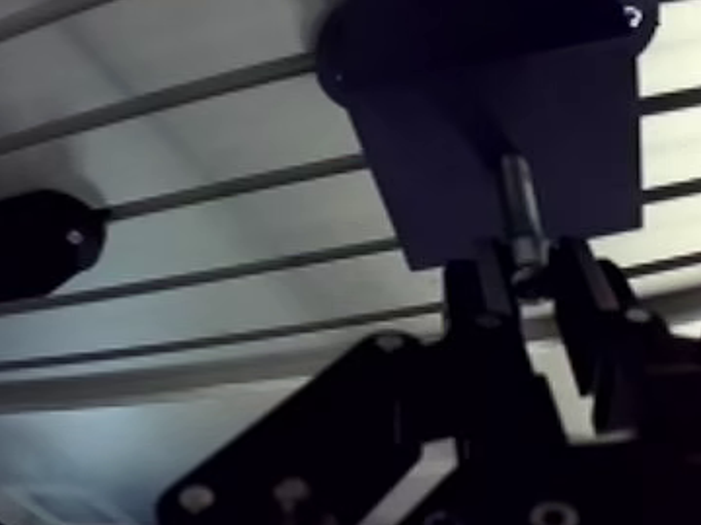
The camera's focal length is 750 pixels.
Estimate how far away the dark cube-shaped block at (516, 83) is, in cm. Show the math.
Actual span ≈ 7.5 cm
Edges: (348, 116), (637, 61)
Span in the image = √((637 - 348)² + (116 - 61)²) = 294 px
Depth = focal length × actual span / span in the image = 750 × 7.5 / 294 = 19.1 cm
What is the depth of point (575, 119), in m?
0.194
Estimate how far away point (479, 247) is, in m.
0.170
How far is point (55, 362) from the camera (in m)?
0.404
